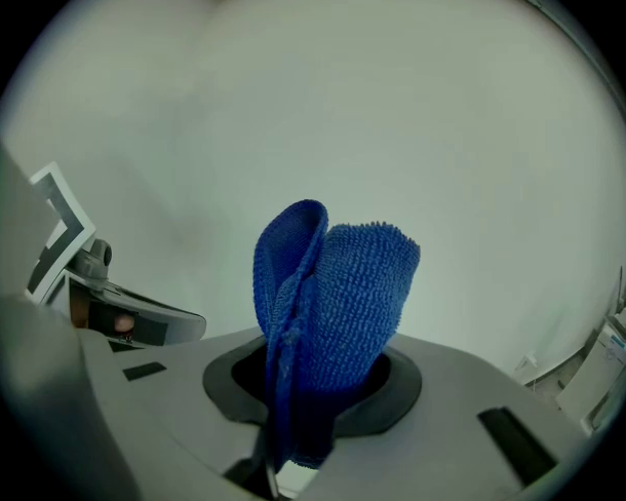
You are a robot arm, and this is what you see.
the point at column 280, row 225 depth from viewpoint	92 millimetres
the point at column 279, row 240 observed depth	90 millimetres
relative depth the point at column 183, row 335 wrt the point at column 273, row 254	24 millimetres
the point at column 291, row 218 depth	91 millimetres
